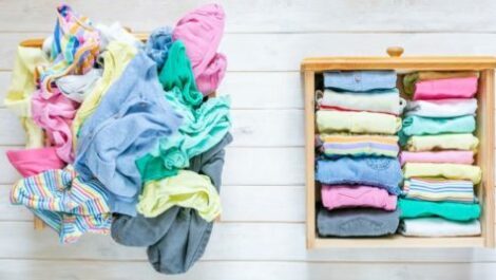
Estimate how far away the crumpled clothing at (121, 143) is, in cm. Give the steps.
Endpoints: (146, 53), (86, 177)
Actual size ≈ 26.6 cm
Apparent size = √((146 − 86)² + (177 − 53)²) = 138 px
Focal length ≈ 550 px
Distance = focal length × actual size / apparent size = 550 × 26.6 / 138 = 106.0 cm
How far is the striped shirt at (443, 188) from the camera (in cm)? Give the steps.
Endpoints: (402, 189), (474, 191)
Actual size ≈ 15.6 cm
Apparent size = √((474 − 402)² + (191 − 189)²) = 72 px
Distance = focal length × actual size / apparent size = 550 × 15.6 / 72 = 119.2 cm
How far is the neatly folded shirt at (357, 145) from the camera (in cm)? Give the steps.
Endpoints: (315, 144), (399, 146)
Actual size ≈ 17.9 cm
Apparent size = √((399 − 315)² + (146 − 144)²) = 84 px
Distance = focal length × actual size / apparent size = 550 × 17.9 / 84 = 117.2 cm
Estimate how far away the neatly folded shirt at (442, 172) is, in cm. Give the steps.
Endpoints: (403, 169), (481, 175)
Actual size ≈ 17.1 cm
Apparent size = √((481 − 403)² + (175 − 169)²) = 78 px
Distance = focal length × actual size / apparent size = 550 × 17.1 / 78 = 120.6 cm
